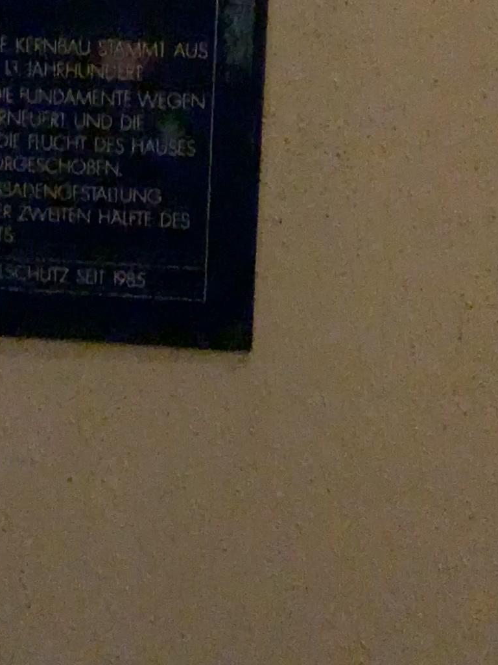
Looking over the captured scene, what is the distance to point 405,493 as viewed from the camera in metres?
0.63

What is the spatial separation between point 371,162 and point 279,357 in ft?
0.42

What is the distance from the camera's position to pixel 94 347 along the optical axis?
2.12 feet

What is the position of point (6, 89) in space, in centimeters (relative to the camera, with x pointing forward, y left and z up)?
(62, 15, 15)

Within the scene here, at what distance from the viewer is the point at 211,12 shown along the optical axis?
599mm

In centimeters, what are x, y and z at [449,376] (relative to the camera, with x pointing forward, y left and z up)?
(62, -12, -3)

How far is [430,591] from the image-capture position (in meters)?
0.64

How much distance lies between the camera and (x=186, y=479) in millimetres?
651

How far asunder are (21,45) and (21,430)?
0.24 metres

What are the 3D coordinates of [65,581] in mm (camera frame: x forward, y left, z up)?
(670, 117, -157)

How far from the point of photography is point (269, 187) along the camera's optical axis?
0.62 meters

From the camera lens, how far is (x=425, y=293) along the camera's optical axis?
613 mm

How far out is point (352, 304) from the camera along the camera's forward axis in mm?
621

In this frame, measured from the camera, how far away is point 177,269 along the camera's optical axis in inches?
24.7
